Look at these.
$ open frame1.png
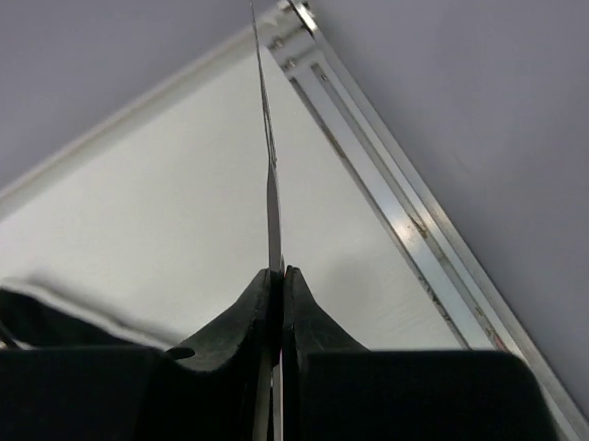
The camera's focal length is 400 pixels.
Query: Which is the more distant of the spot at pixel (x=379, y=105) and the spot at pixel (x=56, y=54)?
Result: the spot at pixel (x=379, y=105)
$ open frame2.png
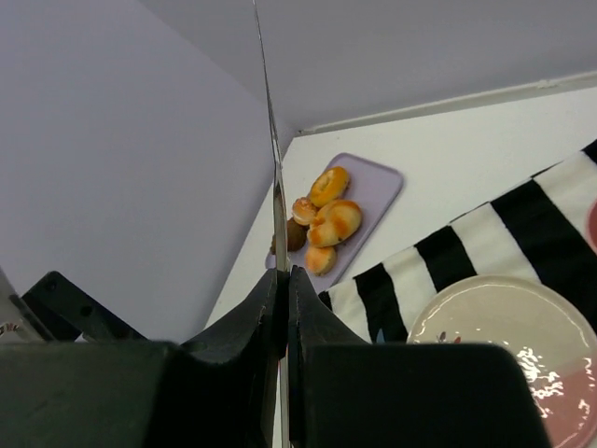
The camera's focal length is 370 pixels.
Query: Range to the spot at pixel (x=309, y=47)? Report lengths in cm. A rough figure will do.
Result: about 69 cm
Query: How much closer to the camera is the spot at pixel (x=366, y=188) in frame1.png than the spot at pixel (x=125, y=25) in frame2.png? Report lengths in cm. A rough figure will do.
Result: 37 cm
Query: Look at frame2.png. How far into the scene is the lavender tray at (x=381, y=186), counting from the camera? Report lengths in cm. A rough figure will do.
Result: about 68 cm
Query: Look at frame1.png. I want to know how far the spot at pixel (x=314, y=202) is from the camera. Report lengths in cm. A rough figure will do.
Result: about 39 cm
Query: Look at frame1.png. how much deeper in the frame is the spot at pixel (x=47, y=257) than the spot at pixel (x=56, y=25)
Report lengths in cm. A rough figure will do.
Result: about 11 cm
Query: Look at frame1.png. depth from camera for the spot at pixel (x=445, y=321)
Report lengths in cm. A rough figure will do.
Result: about 37 cm
